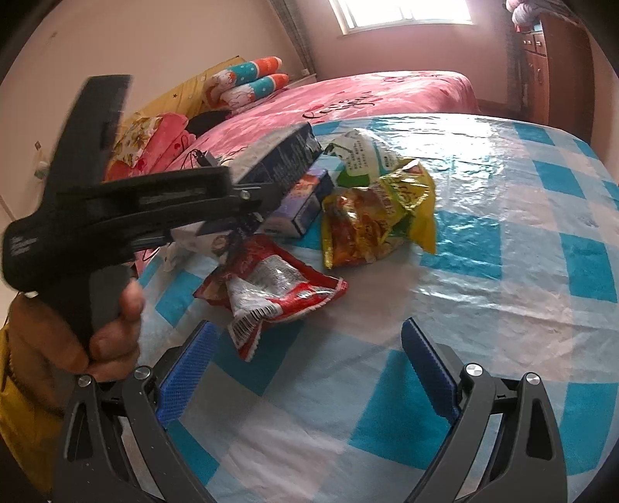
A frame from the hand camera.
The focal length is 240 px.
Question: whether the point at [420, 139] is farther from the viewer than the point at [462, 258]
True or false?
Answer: True.

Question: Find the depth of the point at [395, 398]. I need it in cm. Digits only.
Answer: 9.8

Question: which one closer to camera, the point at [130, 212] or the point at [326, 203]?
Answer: point at [130, 212]

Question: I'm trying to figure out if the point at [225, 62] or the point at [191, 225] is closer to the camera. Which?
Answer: point at [191, 225]

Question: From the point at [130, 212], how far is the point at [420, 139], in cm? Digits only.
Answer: 29.3

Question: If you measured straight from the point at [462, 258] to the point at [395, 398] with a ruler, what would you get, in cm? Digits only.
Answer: 9.5

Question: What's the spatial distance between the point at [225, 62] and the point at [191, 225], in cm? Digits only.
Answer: 269.1

